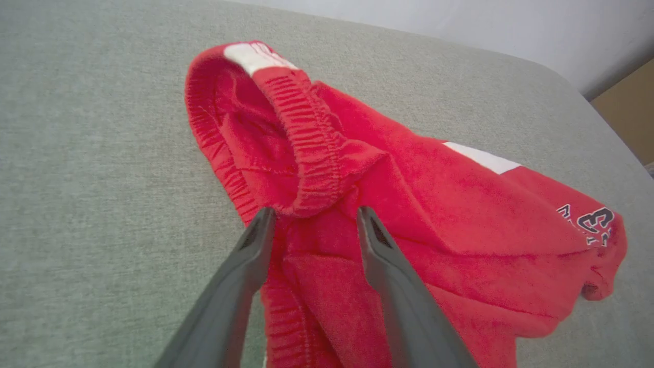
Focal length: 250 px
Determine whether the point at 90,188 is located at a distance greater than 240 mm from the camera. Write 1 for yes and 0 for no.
0
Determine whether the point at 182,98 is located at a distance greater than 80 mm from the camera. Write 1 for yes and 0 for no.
1
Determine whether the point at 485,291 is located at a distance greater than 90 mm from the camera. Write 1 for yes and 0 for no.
1
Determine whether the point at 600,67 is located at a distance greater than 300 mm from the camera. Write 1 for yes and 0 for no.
1
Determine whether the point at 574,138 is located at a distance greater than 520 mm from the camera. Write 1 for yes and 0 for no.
0
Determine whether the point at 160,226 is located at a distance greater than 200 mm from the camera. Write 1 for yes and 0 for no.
0
